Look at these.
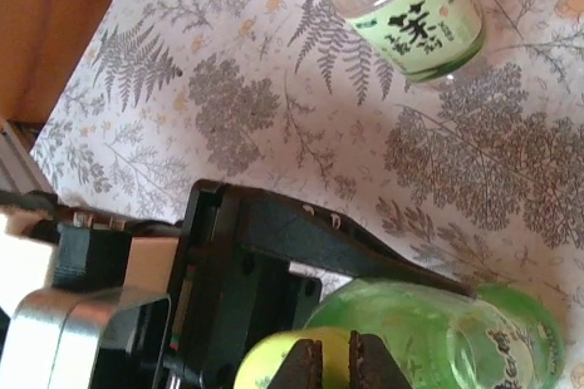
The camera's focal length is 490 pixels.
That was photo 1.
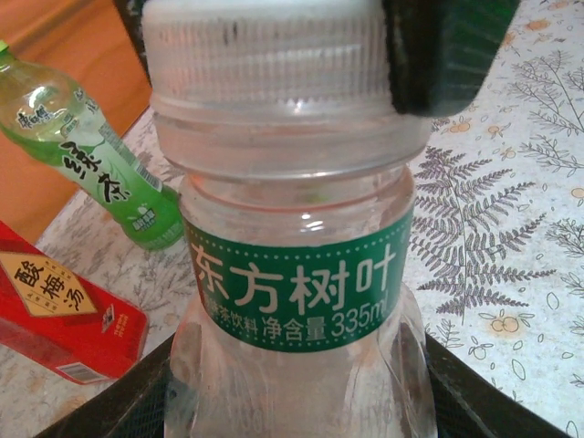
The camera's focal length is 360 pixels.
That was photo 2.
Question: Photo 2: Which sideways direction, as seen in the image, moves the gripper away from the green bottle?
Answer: right

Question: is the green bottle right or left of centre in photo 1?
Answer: right

